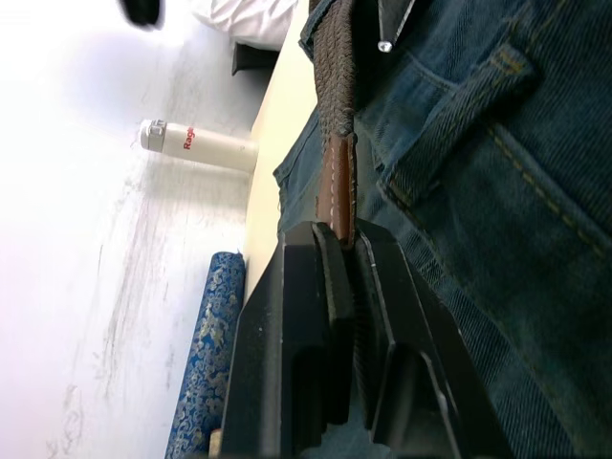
Based on this photo, what's the distance between the spot at 226,362 and the spot at 84,276 in mm? Roughly is fine.
~279 millimeters
What is the distance between the spot at 135,167 and the spot at 228,341, measured point to point in mm? Roughly is fine.
~393 millimeters
Measured from the camera, is the spot at 76,335 farther than the spot at 558,25? Reply YES or NO.
YES
what depth is the spot at 226,362 at
Measure in mm. Roughly is fine.
~542 millimeters
How far does the spot at 84,276 lie from the point of view of this shot in mm? Roughly is fine.
~605 millimeters
What's the distance to the spot at 135,167 from the camera position in mm? Roughly is fine.
~721 millimeters
Give me the depth of the spot at 228,341. Measure in mm. Roughly is fine.
~555 millimeters
